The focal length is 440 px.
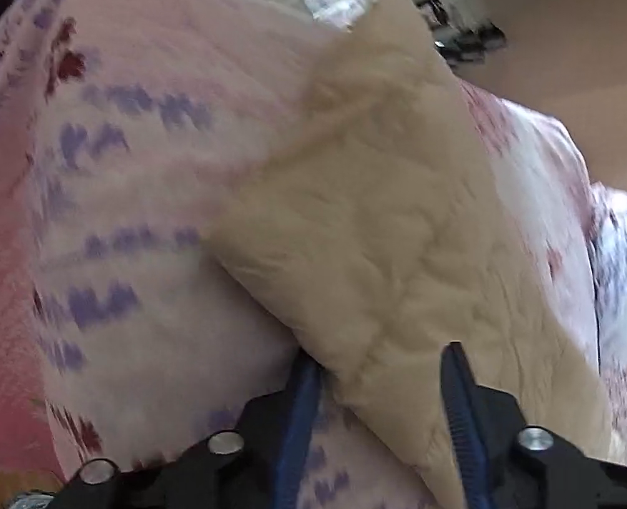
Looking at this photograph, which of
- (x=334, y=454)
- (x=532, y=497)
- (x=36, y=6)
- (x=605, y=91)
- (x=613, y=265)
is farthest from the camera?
(x=605, y=91)

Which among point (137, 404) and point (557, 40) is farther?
point (557, 40)

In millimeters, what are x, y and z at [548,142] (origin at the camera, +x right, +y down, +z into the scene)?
(210, -102, 347)

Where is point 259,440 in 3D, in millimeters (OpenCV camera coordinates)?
(-12, 38, 84)

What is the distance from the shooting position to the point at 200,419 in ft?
0.341

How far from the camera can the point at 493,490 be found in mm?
65

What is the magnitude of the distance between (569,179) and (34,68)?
0.436 meters

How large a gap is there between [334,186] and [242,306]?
0.140 feet

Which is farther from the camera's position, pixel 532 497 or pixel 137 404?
pixel 137 404

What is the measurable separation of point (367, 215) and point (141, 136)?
0.067 metres

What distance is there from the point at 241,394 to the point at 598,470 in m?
0.088

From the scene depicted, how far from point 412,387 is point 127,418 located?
3.34 inches

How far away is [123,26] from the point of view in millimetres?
97

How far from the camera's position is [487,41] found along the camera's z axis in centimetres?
59.2

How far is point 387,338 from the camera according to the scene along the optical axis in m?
0.129

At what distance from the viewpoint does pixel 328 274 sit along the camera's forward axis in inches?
4.67

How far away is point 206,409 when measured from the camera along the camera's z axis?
10.5 cm

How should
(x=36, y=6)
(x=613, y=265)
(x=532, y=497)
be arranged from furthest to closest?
(x=613, y=265) → (x=36, y=6) → (x=532, y=497)

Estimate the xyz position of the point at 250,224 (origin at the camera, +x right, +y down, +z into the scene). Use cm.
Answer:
(-1.6, -0.8, 11.0)

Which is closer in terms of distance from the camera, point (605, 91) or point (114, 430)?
point (114, 430)

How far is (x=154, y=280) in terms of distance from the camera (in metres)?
0.100

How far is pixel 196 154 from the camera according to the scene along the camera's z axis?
11.1 centimetres

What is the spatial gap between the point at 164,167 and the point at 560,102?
2.111 feet
